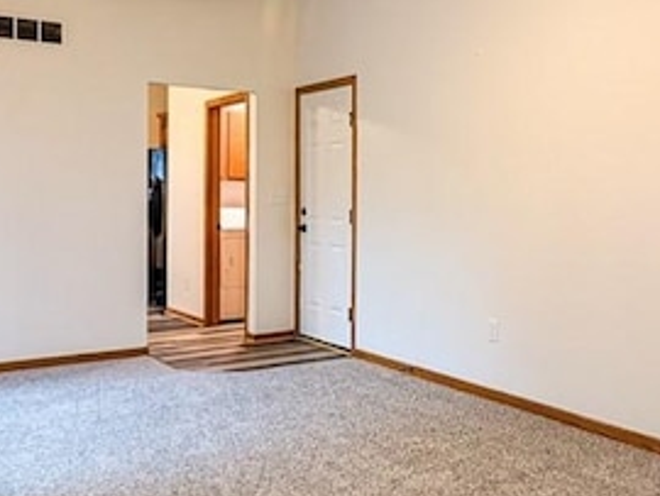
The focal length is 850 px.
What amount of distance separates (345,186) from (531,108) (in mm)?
1999

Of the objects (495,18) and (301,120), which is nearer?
(495,18)

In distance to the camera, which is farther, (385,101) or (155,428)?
(385,101)

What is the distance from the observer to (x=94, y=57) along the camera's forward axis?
5884mm

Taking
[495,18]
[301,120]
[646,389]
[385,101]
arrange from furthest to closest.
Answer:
[301,120]
[385,101]
[495,18]
[646,389]

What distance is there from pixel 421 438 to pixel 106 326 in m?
2.84

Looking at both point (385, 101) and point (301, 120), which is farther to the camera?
point (301, 120)

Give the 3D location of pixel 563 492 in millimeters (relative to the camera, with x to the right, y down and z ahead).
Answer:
(919, 950, 3306)

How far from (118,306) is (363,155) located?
6.58 ft

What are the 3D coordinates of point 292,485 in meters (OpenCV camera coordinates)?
(-0.14, 0.93, 3.46)

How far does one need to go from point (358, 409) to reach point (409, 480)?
45.0 inches

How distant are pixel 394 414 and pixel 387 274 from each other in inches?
54.0

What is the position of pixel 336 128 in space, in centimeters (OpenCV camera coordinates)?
(6, -89, 624)

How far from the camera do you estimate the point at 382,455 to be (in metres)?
3.82

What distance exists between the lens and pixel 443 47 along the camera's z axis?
199 inches

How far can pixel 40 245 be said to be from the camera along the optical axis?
5802 mm

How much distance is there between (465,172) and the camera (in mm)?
4930

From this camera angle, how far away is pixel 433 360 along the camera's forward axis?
5.28 m

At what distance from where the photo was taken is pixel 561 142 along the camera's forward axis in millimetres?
4234

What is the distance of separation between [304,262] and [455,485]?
11.5ft

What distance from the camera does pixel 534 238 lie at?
14.5 ft

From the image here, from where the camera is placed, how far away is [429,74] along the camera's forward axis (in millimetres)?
5199

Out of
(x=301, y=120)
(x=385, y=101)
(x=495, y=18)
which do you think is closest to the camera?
(x=495, y=18)
